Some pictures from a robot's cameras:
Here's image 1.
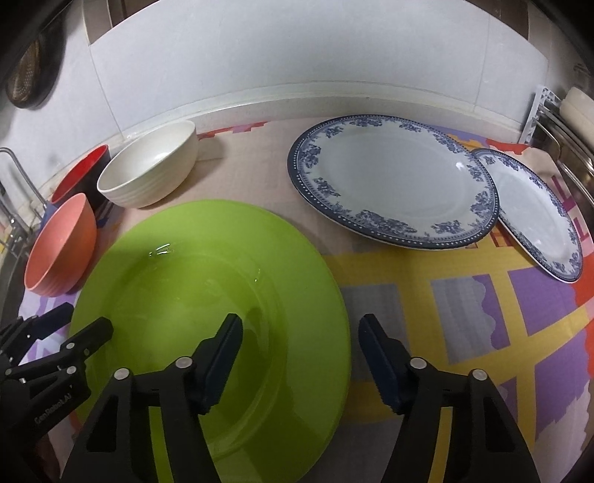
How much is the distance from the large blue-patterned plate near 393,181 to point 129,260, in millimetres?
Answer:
241 mm.
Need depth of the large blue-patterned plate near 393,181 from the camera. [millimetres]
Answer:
192 mm.
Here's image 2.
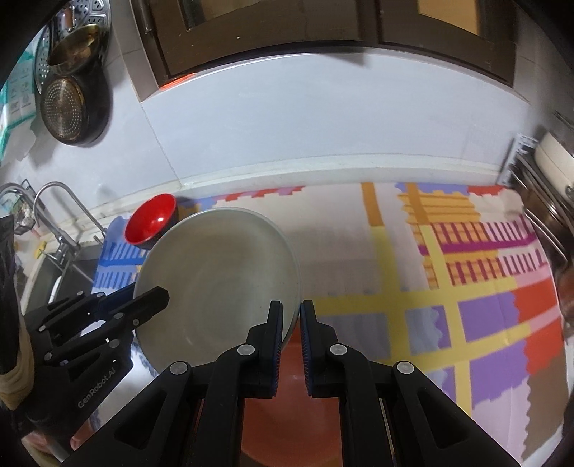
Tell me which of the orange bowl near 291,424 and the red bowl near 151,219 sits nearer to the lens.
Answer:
The orange bowl.
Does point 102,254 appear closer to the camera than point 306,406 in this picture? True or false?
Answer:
False.
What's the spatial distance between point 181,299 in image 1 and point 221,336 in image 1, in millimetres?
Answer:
67 mm.
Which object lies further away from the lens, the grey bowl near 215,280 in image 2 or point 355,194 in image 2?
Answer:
Point 355,194 in image 2.
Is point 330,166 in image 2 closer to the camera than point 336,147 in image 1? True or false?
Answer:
False.
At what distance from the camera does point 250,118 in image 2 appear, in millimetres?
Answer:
299 mm.
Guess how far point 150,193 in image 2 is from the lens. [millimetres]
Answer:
414 mm.
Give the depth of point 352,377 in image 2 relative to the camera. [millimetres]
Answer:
61 mm.
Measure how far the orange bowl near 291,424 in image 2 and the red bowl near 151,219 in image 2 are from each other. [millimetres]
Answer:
414 mm.
